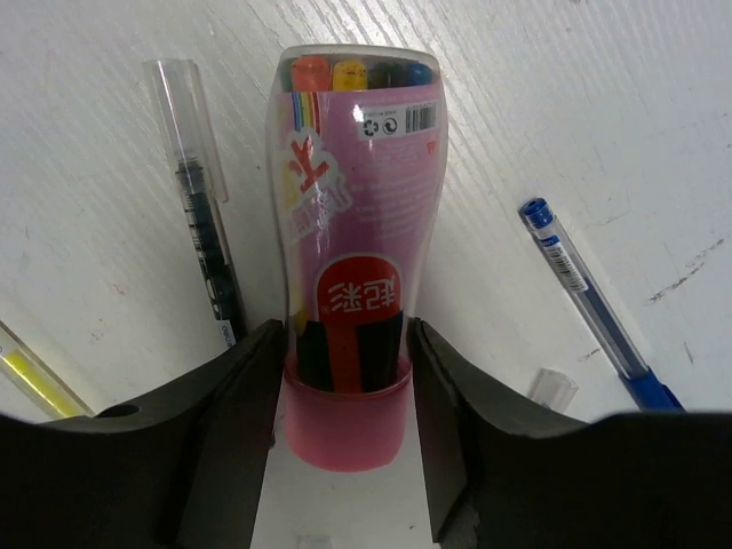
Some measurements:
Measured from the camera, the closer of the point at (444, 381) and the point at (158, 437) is the point at (158, 437).
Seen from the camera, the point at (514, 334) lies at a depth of 17.3 cm.
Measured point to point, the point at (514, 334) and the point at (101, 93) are 16.5 cm apart.
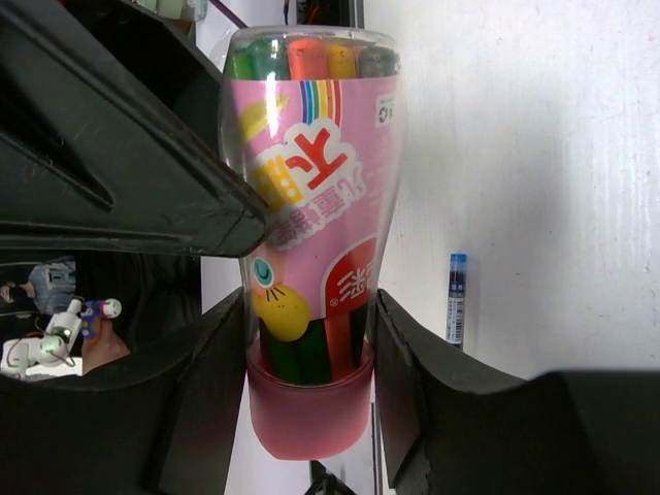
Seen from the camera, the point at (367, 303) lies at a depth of 11.7 cm.
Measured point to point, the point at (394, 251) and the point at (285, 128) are 24.3 cm apart.
